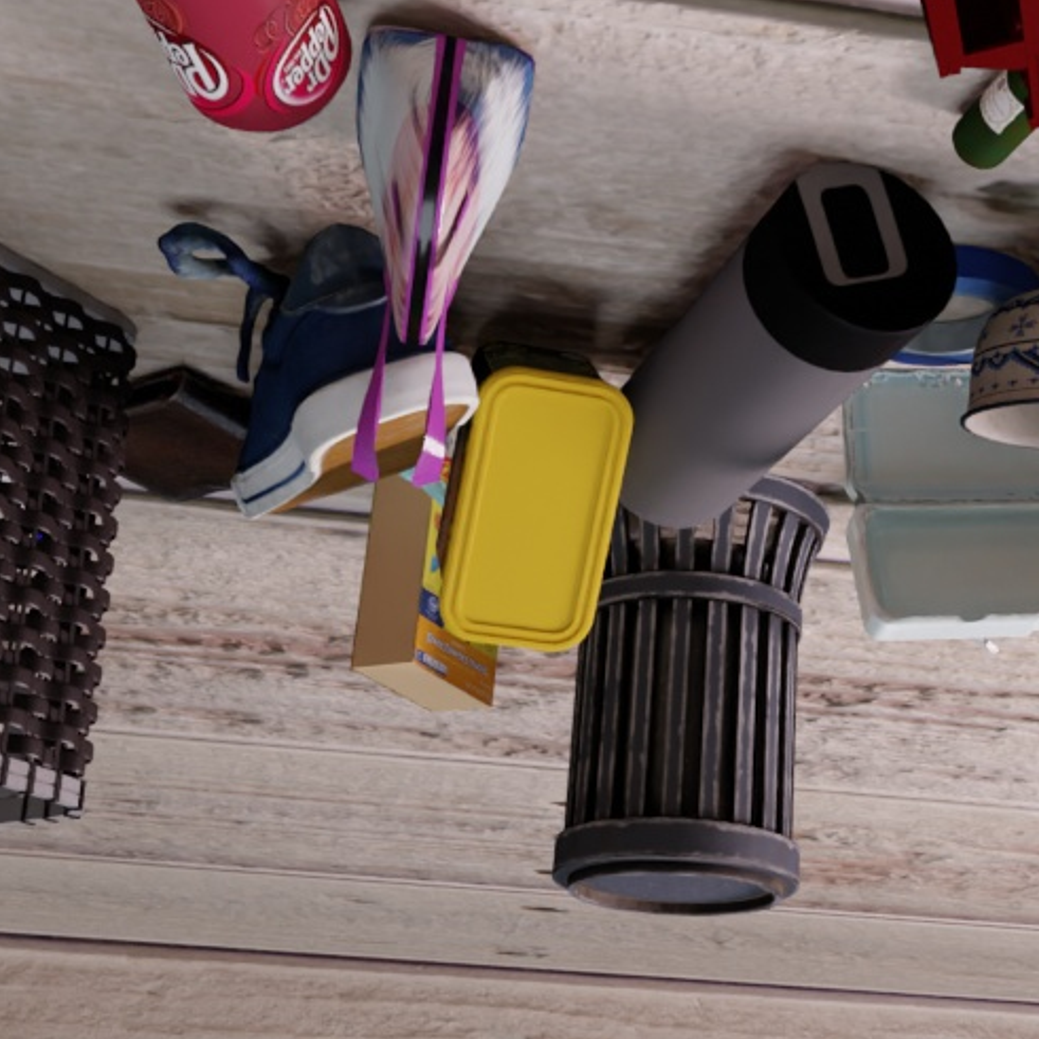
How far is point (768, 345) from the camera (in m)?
0.855
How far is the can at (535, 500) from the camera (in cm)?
94.7
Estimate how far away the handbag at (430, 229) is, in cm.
74.3
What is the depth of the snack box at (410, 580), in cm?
112.1
